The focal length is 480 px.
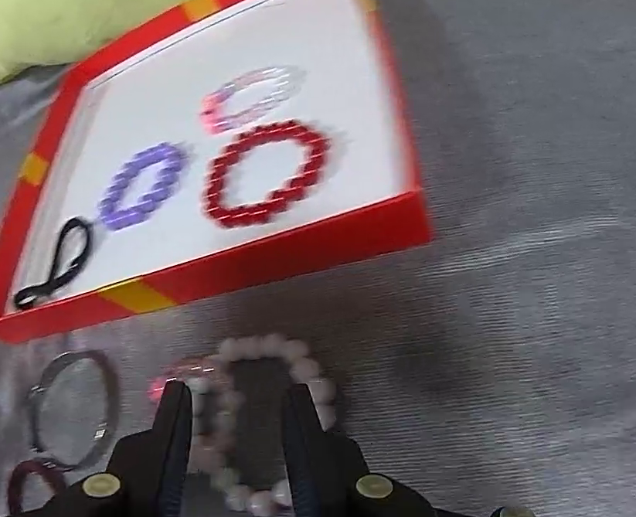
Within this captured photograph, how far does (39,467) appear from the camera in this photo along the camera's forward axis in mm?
191

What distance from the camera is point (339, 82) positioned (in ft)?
0.803

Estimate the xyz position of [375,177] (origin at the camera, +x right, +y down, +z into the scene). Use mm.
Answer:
(25, -34, 201)

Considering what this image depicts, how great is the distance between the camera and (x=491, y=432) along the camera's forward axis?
0.450 ft

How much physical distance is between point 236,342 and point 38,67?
485mm

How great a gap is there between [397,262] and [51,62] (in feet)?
1.454

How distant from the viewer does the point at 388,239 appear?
0.177m

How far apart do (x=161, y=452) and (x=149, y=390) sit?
4.48 inches

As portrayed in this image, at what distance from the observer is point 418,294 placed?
0.171m

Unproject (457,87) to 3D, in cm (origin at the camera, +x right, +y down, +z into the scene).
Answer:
(7.2, -8.4, 22.0)

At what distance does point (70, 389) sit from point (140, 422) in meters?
0.056

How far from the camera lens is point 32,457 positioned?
0.199 metres

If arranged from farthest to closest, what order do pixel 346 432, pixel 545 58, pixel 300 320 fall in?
pixel 545 58 → pixel 300 320 → pixel 346 432

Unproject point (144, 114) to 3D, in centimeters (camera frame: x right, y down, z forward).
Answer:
(-12.1, -10.5, 31.4)

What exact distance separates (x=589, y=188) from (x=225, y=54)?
0.254 metres

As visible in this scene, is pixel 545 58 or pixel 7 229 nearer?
pixel 545 58

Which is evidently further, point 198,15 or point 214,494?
point 198,15

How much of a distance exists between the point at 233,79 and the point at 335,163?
0.378 ft

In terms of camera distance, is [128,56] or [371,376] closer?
[371,376]

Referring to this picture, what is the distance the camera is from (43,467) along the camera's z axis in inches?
7.48

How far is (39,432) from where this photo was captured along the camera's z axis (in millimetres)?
206

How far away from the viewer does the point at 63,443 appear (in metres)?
0.196

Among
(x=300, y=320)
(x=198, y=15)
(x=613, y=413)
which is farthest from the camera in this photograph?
(x=198, y=15)
